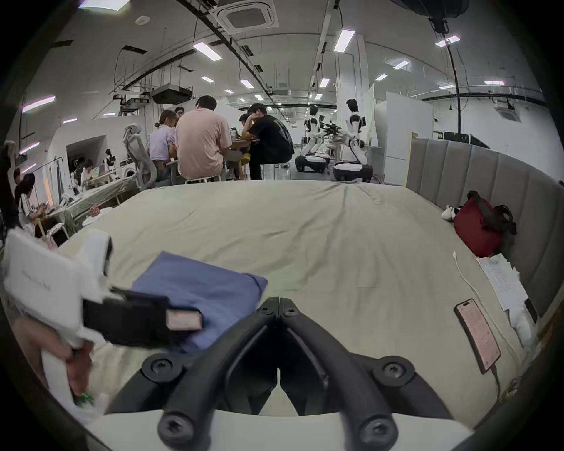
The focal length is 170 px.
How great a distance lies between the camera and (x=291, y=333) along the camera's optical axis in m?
0.07

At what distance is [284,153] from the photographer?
1.84 m

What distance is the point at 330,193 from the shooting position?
2.436 feet

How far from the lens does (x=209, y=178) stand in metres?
1.43

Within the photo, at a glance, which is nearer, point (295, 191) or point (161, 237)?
point (161, 237)

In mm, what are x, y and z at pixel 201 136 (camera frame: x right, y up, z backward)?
(-678, 752, -1184)

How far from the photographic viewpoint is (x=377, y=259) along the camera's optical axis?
1.101ft

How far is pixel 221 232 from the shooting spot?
449mm

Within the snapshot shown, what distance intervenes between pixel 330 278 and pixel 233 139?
185.3 centimetres

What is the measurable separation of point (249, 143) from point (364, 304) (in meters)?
2.00

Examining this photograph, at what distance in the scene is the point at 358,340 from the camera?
0.18 meters

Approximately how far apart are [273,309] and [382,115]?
362.6cm

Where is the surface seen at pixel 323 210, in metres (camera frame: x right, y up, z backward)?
(0.146, 0.053, -0.570)

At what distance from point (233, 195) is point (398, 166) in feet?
10.03

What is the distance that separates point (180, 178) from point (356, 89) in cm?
585.7

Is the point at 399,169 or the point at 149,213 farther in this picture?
the point at 399,169

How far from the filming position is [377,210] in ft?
1.89

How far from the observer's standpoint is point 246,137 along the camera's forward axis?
1.72 m

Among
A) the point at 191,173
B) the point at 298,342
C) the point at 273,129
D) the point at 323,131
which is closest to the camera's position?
the point at 298,342

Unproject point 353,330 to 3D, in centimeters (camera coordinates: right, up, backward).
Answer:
(10.5, -15.3, -20.0)

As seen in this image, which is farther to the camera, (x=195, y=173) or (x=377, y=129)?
(x=377, y=129)

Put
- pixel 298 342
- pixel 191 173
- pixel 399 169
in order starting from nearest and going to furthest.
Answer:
pixel 298 342, pixel 191 173, pixel 399 169

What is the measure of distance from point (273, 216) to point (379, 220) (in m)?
0.36
